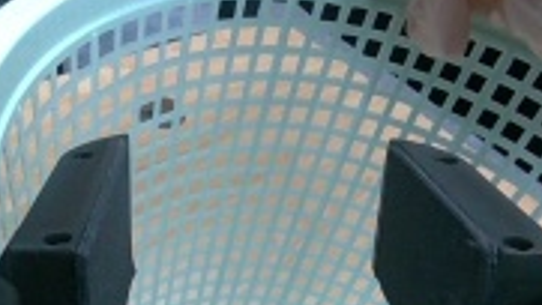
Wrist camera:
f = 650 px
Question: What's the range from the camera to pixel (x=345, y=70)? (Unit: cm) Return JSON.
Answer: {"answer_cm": 26.1}

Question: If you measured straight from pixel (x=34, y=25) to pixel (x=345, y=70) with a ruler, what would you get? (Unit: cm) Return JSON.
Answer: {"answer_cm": 12.9}

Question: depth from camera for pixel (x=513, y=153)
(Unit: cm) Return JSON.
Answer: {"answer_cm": 25.2}

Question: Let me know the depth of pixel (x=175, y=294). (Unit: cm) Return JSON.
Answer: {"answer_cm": 28.4}

